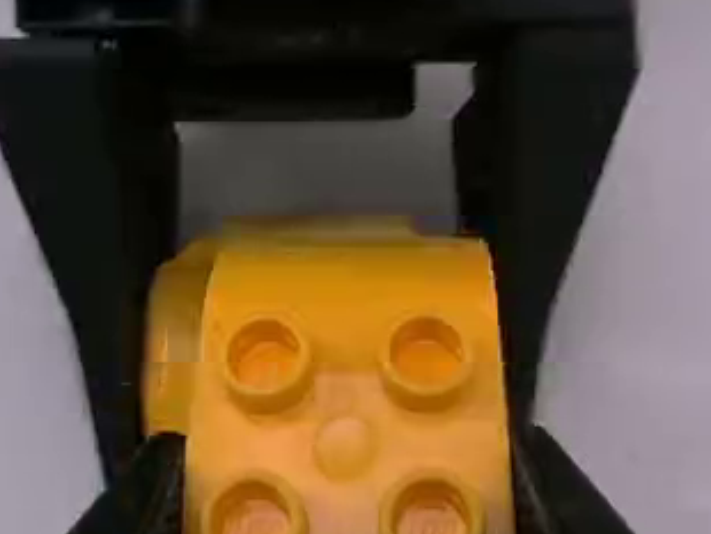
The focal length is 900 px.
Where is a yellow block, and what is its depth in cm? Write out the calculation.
Pixel: (338, 404)
Edges: (189, 470), (507, 450)
Apparent size = sqrt((507 - 189)**2 + (470 - 450)**2) = 319 px
Physical size ~ 3.0 cm
Depth = focal length * physical size / apparent size = 900 * 3.0 / 319 = 8.5 cm
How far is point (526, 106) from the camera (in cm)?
13.4
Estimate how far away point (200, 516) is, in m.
0.080
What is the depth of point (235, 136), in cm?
21.5
